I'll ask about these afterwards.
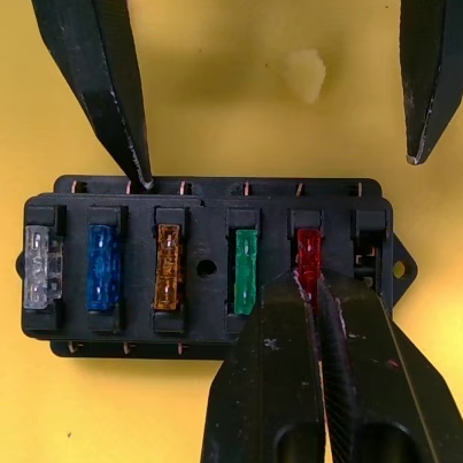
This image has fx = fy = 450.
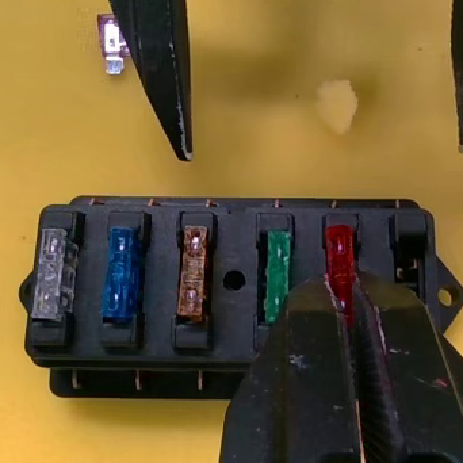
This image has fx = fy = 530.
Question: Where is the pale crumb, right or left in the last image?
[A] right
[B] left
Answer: A

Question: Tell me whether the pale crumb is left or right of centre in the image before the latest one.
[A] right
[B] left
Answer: A

